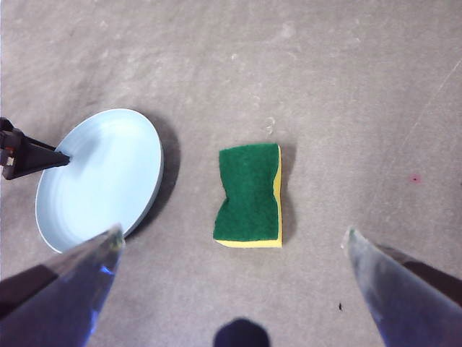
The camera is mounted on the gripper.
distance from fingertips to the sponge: 19.6 cm
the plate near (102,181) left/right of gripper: left
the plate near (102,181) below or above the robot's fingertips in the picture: above
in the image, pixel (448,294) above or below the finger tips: below
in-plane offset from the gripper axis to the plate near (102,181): left: 18.0 cm, down: 9.8 cm
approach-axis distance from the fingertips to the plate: 30.0 cm
